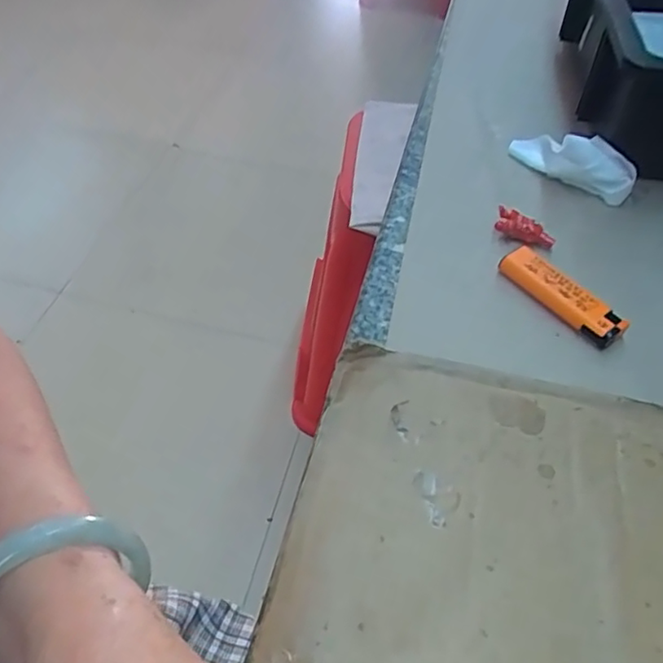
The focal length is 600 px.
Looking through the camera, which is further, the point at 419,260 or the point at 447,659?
the point at 419,260

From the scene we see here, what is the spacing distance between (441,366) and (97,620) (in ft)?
0.66

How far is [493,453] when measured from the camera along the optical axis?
11.28 inches

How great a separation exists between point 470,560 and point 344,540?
0.05 meters

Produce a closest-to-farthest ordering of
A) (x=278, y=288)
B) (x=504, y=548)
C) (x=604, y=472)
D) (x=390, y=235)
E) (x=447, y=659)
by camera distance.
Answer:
(x=447, y=659) → (x=504, y=548) → (x=604, y=472) → (x=390, y=235) → (x=278, y=288)

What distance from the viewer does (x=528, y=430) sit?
0.30 meters

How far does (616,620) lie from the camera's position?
0.799 feet

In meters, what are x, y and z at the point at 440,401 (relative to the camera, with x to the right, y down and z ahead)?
(0.055, 0.035, 0.301)

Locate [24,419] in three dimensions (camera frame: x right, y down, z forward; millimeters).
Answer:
(-135, 39, 264)

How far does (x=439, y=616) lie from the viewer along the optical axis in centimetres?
24.0

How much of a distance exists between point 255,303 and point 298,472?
905 millimetres

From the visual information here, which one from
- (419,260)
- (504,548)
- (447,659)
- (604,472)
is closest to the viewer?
(447,659)

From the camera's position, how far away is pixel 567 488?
28.1cm

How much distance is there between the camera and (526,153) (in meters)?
0.48

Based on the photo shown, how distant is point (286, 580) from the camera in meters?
0.25

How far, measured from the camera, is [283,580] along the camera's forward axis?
246 millimetres

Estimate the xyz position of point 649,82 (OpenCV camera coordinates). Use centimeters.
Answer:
(21.5, -16.8, 40.5)

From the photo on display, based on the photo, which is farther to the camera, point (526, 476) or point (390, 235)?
point (390, 235)

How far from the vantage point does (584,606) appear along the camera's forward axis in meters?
0.24

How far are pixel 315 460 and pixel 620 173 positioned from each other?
0.31 metres

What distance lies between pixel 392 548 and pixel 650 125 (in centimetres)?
38.1

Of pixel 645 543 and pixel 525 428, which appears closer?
pixel 645 543

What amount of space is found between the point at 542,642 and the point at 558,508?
0.06m
